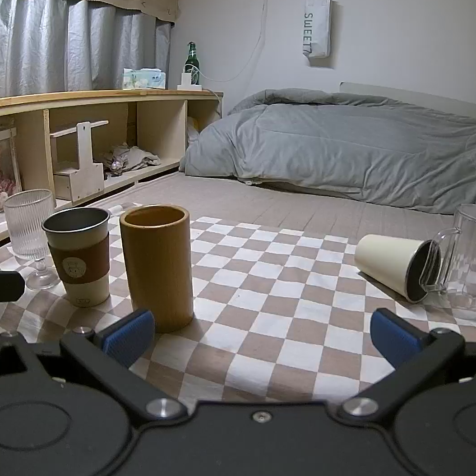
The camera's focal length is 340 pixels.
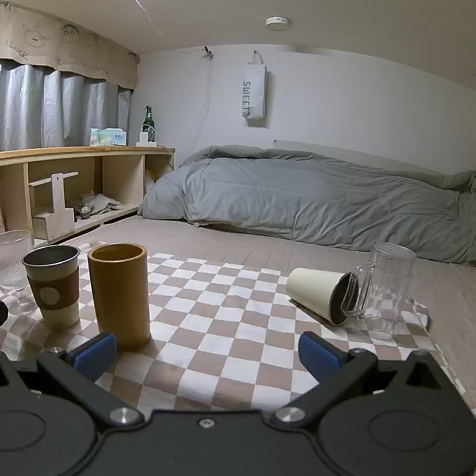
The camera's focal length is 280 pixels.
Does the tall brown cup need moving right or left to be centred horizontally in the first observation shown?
Right.

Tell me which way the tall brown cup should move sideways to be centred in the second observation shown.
Right.

